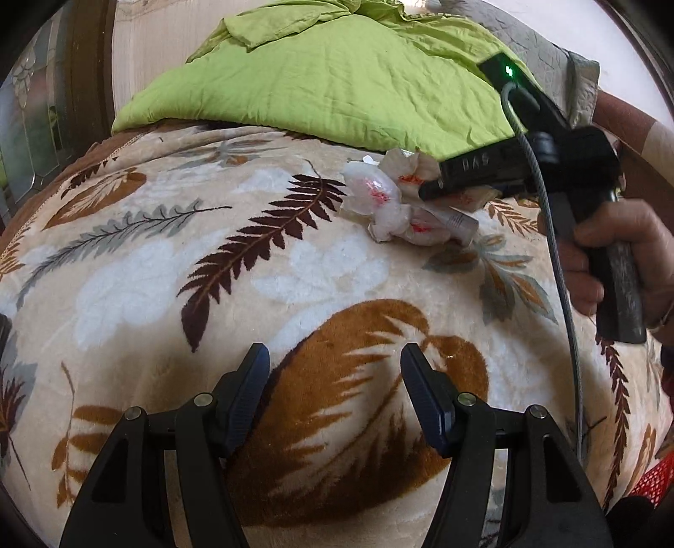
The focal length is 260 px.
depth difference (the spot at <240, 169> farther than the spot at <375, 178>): 4.1 cm
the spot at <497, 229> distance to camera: 28.5 cm
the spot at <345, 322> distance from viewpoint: 15.0 cm
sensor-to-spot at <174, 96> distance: 32.7 cm
